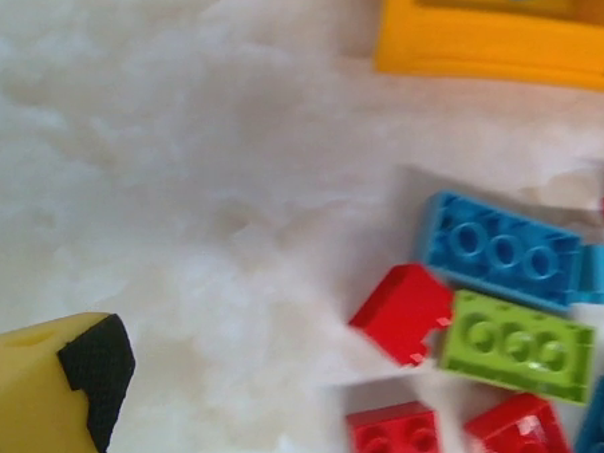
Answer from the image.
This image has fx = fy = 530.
**Should a centred tool travel away from or towards the left side of the frame to grab the lime green eight-stud brick at <502, 343>?
[A] towards [B] away from**
B

**Sweeping your gaze down the frame from its upper edge, which would you notice first, the blue brick at <508, 256> or the lime green eight-stud brick at <502, 343>?
[A] the blue brick [B] the lime green eight-stud brick**
A

